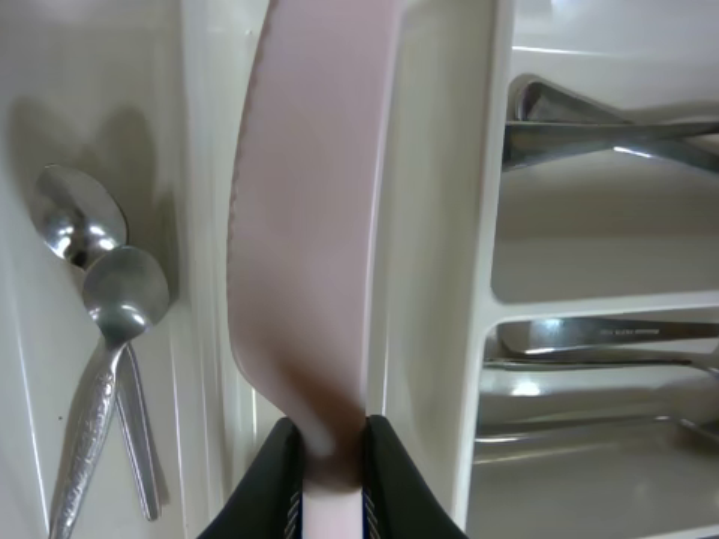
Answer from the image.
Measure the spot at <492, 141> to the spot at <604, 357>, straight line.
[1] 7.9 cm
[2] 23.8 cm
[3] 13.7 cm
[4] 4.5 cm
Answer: 3
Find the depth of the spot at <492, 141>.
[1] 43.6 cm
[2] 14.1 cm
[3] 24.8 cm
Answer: 2
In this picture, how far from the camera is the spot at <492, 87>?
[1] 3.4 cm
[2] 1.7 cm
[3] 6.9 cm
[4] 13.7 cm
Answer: 4
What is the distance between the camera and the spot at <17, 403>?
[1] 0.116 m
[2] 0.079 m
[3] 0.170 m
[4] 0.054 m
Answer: 3
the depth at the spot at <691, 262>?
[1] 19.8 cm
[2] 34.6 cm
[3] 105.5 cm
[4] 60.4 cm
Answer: 1
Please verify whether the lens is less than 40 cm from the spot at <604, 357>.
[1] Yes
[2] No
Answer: 1
